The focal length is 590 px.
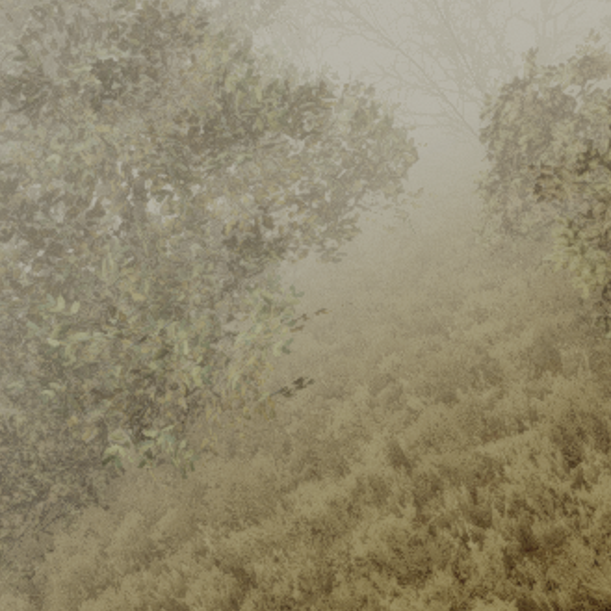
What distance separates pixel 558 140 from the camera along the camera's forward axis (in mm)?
7944

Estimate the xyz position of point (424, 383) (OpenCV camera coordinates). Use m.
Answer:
(1.57, 0.98, 7.78)

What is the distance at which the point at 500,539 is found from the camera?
463 cm

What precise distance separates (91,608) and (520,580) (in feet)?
14.8

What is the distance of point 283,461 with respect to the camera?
863 centimetres

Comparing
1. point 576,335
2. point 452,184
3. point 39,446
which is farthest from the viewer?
point 452,184

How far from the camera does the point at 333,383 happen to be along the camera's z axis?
9.88 m

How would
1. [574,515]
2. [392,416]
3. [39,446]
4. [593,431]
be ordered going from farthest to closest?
1. [39,446]
2. [392,416]
3. [593,431]
4. [574,515]

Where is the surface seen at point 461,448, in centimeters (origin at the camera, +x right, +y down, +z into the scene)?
(166, 147, 633)

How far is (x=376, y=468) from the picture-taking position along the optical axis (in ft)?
21.2

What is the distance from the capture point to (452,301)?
10400 mm

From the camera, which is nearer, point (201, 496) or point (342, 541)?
point (342, 541)

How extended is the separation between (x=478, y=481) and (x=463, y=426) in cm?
87

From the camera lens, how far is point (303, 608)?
5.46 metres

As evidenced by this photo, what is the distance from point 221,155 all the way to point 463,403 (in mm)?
4082

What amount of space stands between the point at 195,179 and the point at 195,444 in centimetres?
449

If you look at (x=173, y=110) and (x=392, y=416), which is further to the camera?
(x=392, y=416)

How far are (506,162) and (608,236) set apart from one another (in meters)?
4.37

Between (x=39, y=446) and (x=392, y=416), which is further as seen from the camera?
(x=39, y=446)

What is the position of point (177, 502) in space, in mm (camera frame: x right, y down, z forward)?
(-1717, 2645, 8619)

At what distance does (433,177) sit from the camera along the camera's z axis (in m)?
22.2

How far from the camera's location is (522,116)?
8987 millimetres

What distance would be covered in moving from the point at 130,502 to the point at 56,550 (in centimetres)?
113
